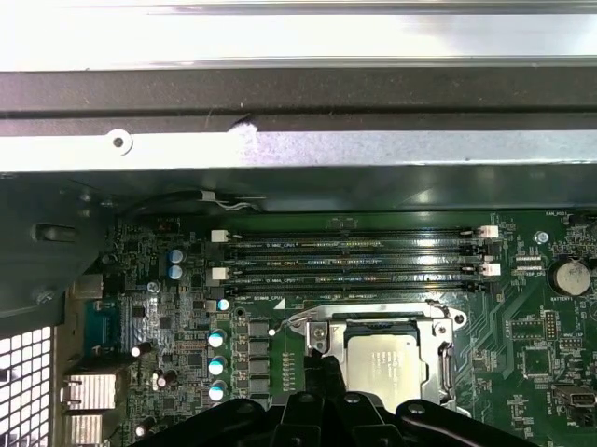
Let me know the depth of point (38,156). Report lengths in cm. 6.7 cm
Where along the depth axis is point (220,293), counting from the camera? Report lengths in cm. 19.4 cm
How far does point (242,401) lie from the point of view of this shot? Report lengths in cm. 11.0 cm
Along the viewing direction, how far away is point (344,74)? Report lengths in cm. 6.7 cm
